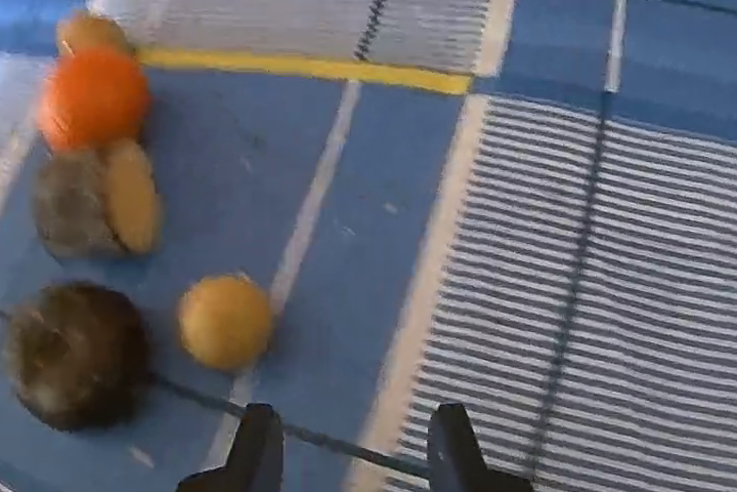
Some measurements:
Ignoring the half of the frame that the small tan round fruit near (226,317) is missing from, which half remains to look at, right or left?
left
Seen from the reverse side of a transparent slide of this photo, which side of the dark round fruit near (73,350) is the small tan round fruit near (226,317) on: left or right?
left
